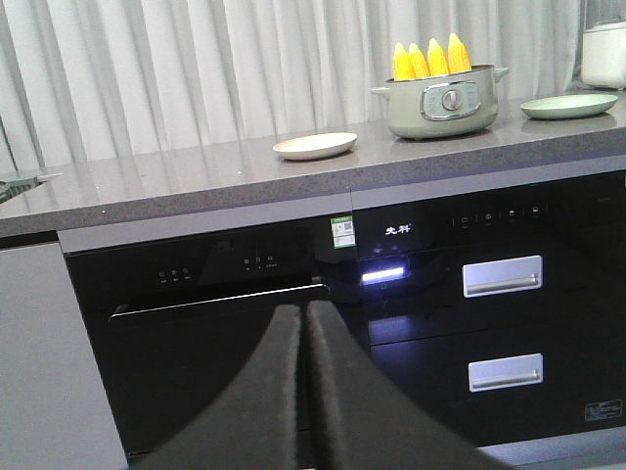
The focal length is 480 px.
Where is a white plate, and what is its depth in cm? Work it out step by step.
Pixel: (334, 147)
Endpoints: (277, 152), (355, 140)
Size in the image = sqrt((355 - 277)^2 + (152 - 140)^2) = 79 px
Physical size ≈ 17.2 cm
Depth = focal length * physical size / size in the image = 480 * 17.2 / 79 = 104.5 cm
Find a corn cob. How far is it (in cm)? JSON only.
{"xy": [460, 63], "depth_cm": 112.1}
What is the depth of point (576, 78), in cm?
148.0
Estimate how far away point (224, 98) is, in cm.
151.0
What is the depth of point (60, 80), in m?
1.518
